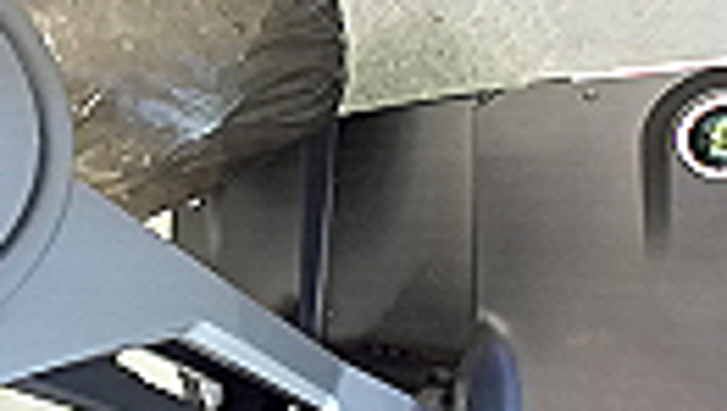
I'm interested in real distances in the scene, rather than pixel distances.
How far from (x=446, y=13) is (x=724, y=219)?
1.598 feet

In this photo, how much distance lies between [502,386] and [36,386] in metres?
0.291

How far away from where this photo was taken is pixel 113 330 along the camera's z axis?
7.29 inches

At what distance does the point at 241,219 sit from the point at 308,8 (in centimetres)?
26.4

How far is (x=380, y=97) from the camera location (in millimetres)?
765

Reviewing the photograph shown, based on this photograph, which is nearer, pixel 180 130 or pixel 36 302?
pixel 36 302

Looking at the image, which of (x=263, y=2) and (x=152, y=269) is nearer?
(x=152, y=269)

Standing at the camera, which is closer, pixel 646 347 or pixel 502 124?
pixel 646 347

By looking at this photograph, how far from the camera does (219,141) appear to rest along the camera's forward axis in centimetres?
39.8

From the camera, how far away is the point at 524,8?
634 millimetres

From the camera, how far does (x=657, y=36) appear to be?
21.83 inches

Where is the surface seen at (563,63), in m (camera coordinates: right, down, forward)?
(0.248, -0.176, 0.613)

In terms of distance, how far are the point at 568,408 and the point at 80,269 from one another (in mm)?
325

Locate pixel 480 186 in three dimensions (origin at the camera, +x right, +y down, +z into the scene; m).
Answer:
(0.094, -0.016, 0.402)

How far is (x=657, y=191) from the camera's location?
33.0 cm

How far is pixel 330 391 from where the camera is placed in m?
0.287

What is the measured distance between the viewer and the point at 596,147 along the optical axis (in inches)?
13.92

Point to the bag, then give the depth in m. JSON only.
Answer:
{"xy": [208, 63], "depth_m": 0.369}
